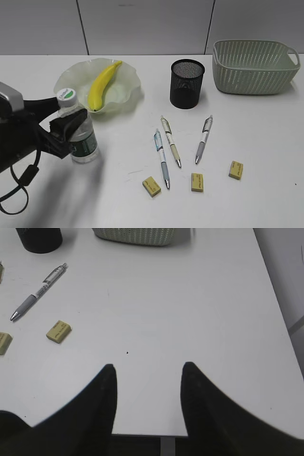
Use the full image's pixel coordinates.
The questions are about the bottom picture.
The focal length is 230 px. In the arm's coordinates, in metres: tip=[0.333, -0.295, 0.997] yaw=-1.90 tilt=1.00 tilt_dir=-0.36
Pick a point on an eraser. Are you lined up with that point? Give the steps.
Eraser: at (58, 332)
Spot straight below the gripper: (142, 442)
Offset right in the picture ≈ -0.126 m
Offset up in the picture ≈ 0.150 m
Picture right, in the arm's axes = (cos(yaw), sin(yaw)) = (cos(-1.90), sin(-1.90)) = (-0.323, -0.946)
Picture up, in the arm's axes = (-sin(yaw), cos(yaw)) = (0.946, -0.323)
Move = offset right × picture right + offset up × picture up = -0.126 × (-0.323, -0.946) + 0.150 × (0.946, -0.323) = (0.183, 0.071) m
Goal = tip + move = (0.333, -0.295) + (0.183, 0.071) = (0.516, -0.224) m
Length of the move = √(0.183² + 0.071²) = 0.196 m
Lined up (within 0.02 m)? 0.196 ≥ 0.02, so no
